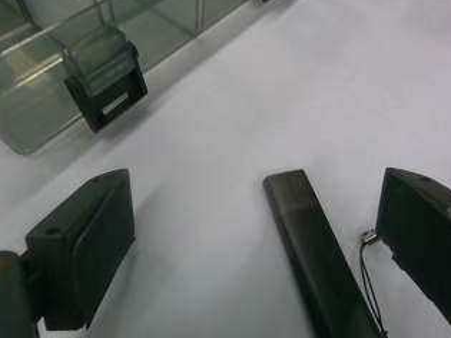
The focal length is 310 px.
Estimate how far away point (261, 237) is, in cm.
11.0
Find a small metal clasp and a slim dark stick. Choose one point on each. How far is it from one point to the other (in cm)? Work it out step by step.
Small metal clasp: pixel (370, 237), depth ≈ 11.2 cm
Slim dark stick: pixel (319, 258), depth ≈ 9.8 cm
Offset across the image ≈ 2.3 cm
Depth offset = 11.2 - 9.8 = 1.4 cm
Distance = sqrt(offset across the image^2 + depth offset^2) = sqrt(2.3^2 + 1.4^2) = 2.7 cm
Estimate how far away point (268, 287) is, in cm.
10.2
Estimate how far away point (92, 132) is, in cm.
12.4
